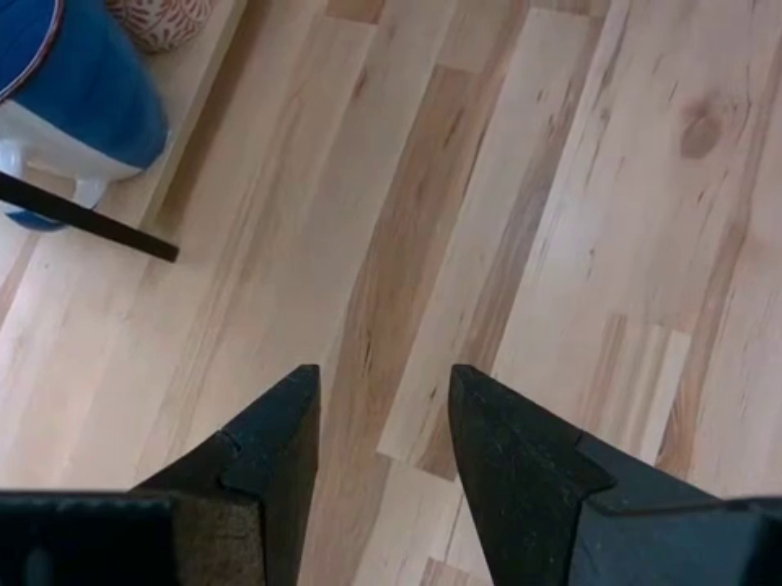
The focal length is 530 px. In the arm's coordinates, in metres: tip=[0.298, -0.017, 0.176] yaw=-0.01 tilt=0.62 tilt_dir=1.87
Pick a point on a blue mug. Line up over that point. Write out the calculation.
Blue mug: pixel (41, 103)
Where the gripper would land: (439, 412)
Offset right in the image ≈ -0.145 m
Offset up in the image ≈ 0.119 m
Image right, in the arm's axes = (cos(yaw), sin(yaw)) = (cos(-0.01), sin(-0.01)) = (1.000, -0.010)
Image up, in the arm's axes = (-sin(yaw), cos(yaw)) = (0.010, 1.000)
Move = offset right × image right + offset up × image up = -0.145 × (1.000, -0.010) + 0.119 × (0.010, 1.000) = (-0.144, 0.120) m
Goal = tip + move = (0.298, -0.017) + (-0.144, 0.120) = (0.154, 0.103) m
Distance to move = √((-0.144)² + 0.120²) = 0.187 m
Lined up to begin with (within 0.02 m)? 0.187 ≥ 0.02, so no
